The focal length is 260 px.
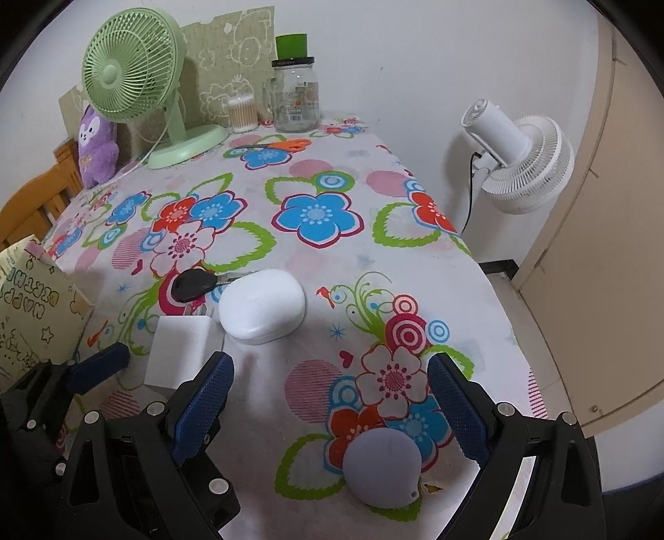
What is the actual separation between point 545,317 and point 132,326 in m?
1.365

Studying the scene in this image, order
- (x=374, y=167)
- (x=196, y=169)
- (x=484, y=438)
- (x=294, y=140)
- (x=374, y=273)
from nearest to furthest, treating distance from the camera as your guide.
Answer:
(x=484, y=438) → (x=374, y=273) → (x=374, y=167) → (x=196, y=169) → (x=294, y=140)

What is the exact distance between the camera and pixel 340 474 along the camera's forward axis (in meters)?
0.102

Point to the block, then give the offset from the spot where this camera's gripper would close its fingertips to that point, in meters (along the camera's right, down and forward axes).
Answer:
[179,353], offset (-0.084, 0.001, -0.010)

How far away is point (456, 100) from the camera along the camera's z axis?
18.33 inches

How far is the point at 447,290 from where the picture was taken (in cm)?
17.2

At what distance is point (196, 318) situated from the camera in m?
0.132

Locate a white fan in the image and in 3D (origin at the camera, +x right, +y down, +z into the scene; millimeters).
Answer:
(519,162), at (420, -270, 403)

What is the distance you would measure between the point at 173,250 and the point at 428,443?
0.819ft

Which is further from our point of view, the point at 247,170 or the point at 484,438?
the point at 247,170

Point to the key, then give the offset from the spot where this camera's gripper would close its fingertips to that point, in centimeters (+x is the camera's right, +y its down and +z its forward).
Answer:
(193, 285), offset (-10.5, -3.6, 4.7)

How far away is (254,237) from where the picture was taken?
0.688ft

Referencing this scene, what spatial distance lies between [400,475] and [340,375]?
6.5 cm

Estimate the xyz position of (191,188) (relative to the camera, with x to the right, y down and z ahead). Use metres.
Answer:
(-0.181, -0.125, 0.281)

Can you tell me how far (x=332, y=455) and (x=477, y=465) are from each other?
0.269 feet

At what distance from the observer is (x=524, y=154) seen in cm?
38.4

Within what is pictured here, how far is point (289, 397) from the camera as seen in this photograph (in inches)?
5.07

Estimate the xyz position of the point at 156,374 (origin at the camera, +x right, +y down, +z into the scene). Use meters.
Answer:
(-0.095, 0.050, 0.110)

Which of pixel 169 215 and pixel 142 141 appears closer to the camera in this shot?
pixel 169 215

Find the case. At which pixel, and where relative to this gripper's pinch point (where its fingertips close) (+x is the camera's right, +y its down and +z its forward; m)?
(262,305), offset (-0.041, -0.024, 0.016)

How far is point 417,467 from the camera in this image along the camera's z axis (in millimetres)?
95
